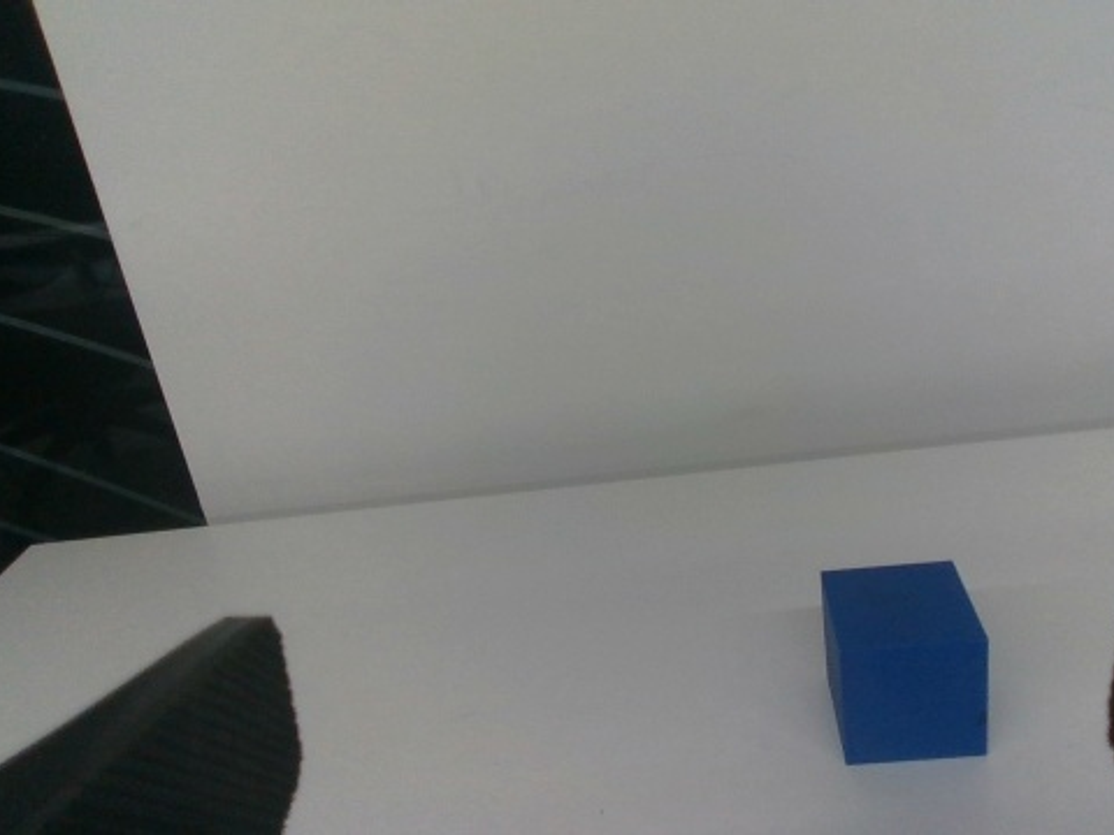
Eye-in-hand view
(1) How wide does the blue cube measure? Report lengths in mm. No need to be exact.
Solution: 53 millimetres
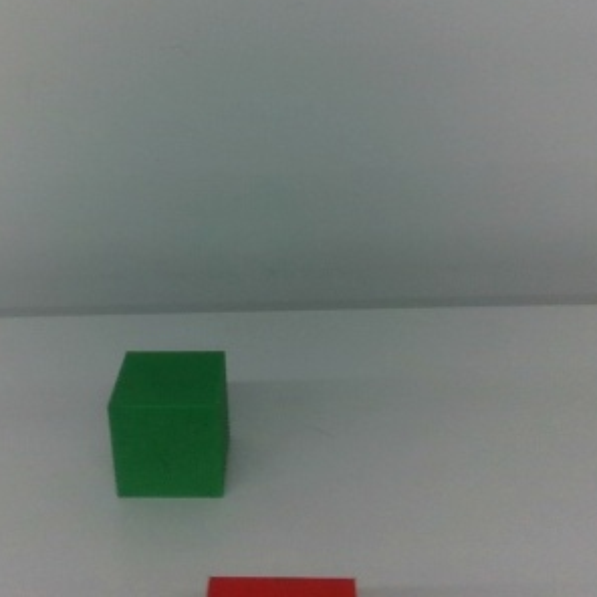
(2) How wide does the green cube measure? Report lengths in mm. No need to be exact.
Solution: 55 millimetres
